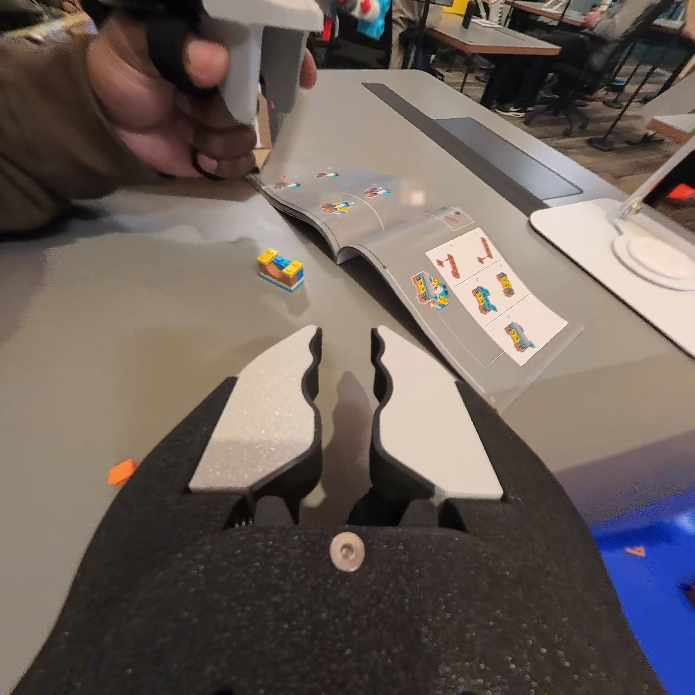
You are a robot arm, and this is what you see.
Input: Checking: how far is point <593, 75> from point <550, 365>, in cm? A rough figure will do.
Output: Approximately 404 centimetres
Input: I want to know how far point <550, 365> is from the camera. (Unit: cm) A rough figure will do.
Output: Approximately 22 centimetres
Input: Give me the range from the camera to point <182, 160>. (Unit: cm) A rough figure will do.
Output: Approximately 23 centimetres
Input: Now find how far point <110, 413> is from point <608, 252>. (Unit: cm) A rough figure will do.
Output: Approximately 45 centimetres
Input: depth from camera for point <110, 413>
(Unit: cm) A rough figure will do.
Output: Approximately 17 centimetres
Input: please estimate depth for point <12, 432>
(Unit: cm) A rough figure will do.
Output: Approximately 16 centimetres
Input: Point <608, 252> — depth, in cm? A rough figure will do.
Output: Approximately 31 centimetres
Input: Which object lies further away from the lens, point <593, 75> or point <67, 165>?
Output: Point <593, 75>
